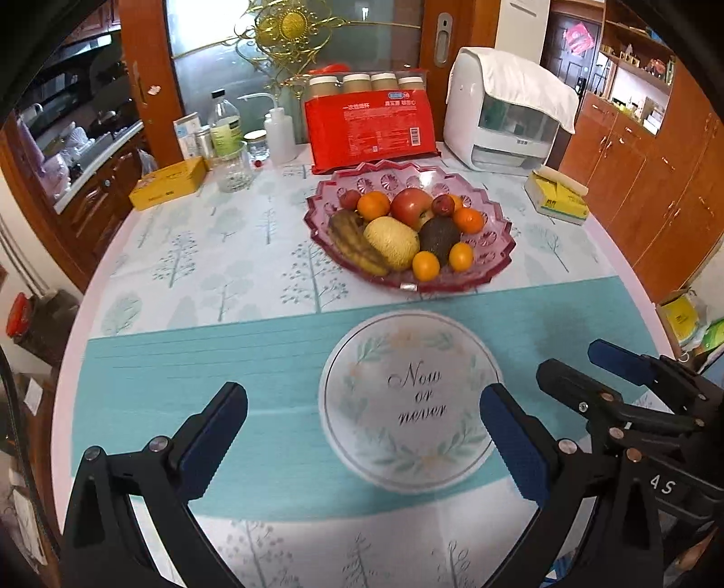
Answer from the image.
Prompt: Between the yellow pear seen at x=392, y=242 and the spot at x=166, y=129, what's closest to the camera?
Response: yellow pear seen at x=392, y=242

Prompt: Camera-wise, the yellow box seen at x=167, y=183 or the red apple seen at x=412, y=206, which is closer?
Response: red apple

Prompt: Which one is closer up, the yellow tissue pack seen at x=559, y=197 or the dark avocado seen at x=439, y=235?
Response: dark avocado

Prompt: Which is nearer to the camera, would you say: the brown banana seen at x=357, y=247 or the spot at x=416, y=206?
Response: brown banana seen at x=357, y=247

Prompt: Say how far the yellow tissue pack seen at x=559, y=197 is from the red apple seen at x=412, y=206. Give it in inches.
Response: 13.8

